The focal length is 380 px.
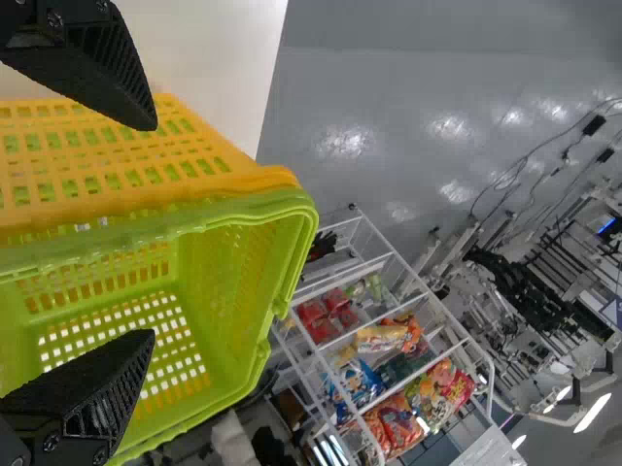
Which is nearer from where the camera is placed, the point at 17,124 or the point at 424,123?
the point at 17,124

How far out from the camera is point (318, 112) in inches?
60.93

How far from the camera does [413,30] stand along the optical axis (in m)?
1.514

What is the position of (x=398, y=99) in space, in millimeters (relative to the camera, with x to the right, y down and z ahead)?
(414, -607, 1776)

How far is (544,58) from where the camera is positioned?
89.08 inches

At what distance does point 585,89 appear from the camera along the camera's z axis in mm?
2970

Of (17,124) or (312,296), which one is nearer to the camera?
(17,124)

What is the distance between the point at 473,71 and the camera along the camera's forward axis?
194.6 centimetres

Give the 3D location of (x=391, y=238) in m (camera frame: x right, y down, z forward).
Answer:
(0.618, 0.069, 2.921)

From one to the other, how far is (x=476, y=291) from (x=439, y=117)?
2172mm

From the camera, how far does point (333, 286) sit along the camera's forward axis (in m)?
1.861

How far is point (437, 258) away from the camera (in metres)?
3.912

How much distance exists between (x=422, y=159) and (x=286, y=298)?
7.034ft

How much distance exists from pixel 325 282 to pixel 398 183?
907 millimetres

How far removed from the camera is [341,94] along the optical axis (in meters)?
1.545

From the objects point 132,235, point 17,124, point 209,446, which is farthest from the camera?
point 209,446

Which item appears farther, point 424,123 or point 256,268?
point 424,123

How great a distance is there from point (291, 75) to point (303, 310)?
1.024 meters

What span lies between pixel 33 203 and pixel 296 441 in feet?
13.559

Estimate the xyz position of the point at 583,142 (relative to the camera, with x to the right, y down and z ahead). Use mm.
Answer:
(2868, -916, 3963)

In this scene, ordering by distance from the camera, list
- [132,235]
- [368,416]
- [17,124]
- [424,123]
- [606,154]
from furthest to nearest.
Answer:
[606,154]
[424,123]
[368,416]
[17,124]
[132,235]

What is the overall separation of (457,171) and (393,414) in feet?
5.854

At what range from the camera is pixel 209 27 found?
36.0 centimetres
